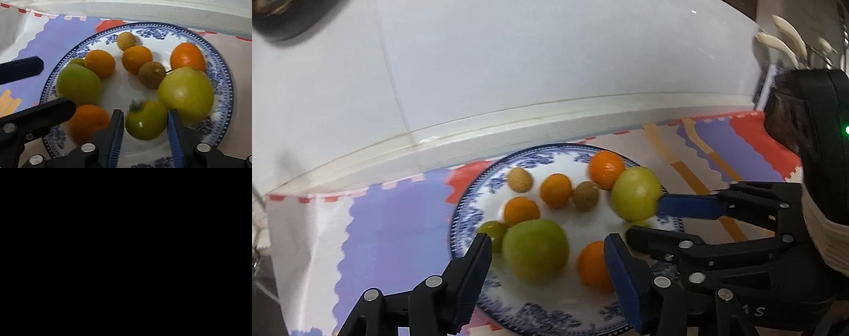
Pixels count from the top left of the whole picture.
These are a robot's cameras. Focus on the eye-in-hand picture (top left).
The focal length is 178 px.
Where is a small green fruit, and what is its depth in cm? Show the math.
Pixel: (146, 120)
Edge pixels: (126, 119), (167, 119)
Size in the image = 167 − 126 = 41 px
Actual size ≈ 2.6 cm
Distance = focal length × actual size ÷ size in the image = 178 × 2.6 ÷ 41 = 11.3 cm
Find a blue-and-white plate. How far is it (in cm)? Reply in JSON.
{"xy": [220, 75], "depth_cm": 17.5}
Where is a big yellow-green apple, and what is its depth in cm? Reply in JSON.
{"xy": [186, 95], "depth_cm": 13.1}
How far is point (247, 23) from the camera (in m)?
0.196
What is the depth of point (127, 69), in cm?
20.2
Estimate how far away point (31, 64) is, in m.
0.139
